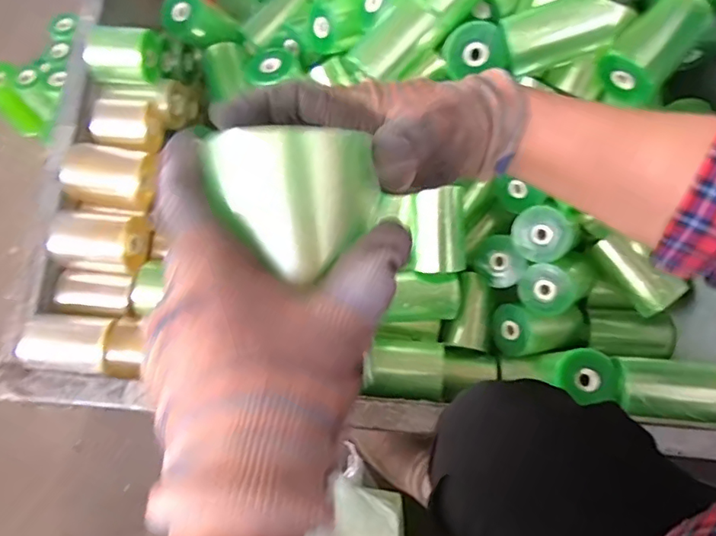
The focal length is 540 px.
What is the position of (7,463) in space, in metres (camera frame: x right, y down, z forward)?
(-0.477, 0.266, 0.738)

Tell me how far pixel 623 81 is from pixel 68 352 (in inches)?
26.51

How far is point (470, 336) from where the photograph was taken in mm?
725

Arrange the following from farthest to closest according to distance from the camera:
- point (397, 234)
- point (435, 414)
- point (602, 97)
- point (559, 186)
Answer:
point (602, 97) → point (435, 414) → point (559, 186) → point (397, 234)

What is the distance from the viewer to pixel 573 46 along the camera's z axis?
586 mm

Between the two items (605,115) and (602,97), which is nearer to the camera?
(605,115)

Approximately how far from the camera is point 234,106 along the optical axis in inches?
11.48

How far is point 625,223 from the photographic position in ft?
1.078

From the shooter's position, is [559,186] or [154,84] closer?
[559,186]

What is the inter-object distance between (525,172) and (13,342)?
22.28 inches

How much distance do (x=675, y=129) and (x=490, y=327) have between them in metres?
0.453

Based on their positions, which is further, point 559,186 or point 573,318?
point 573,318

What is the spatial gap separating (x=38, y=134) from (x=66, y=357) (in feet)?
1.719

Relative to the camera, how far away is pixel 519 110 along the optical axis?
0.288 metres

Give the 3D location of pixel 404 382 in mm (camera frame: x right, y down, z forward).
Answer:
(56, 138, 650)

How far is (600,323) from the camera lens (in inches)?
28.83

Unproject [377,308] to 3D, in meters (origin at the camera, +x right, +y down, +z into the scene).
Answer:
(0.007, 0.014, 0.191)

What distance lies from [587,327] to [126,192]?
614mm

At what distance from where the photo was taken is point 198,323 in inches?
6.89

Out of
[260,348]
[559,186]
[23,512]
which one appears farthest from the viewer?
[23,512]

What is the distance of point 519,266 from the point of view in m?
0.688

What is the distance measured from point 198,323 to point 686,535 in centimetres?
22.3

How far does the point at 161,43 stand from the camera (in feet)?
2.281
